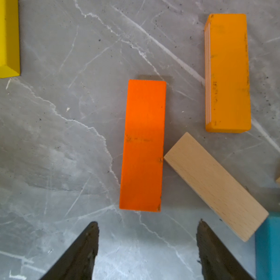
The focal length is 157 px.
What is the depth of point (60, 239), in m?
0.122
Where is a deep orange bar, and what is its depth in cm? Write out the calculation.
Pixel: (142, 145)
Endpoints: (123, 144), (163, 146)
Span in the image = √((163 - 123)² + (146 - 144)²) = 40 px
Real span ≈ 2.8 cm
Distance from the camera = focal length · real span / span in the image = 157 · 2.8 / 40 = 11.0 cm
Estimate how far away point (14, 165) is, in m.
0.131
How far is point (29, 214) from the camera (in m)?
0.126
